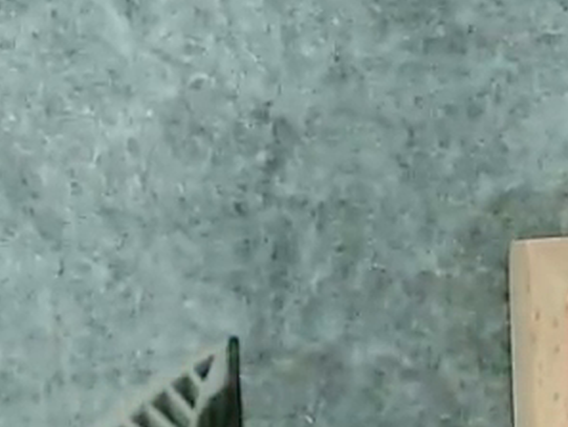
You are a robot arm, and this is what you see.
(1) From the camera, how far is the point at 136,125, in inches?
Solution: 6.6
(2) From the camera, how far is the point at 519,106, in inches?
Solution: 7.3
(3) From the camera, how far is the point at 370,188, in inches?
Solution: 6.9
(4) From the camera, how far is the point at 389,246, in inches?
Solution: 6.9
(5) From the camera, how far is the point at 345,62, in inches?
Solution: 7.0
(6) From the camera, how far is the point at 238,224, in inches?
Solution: 6.7
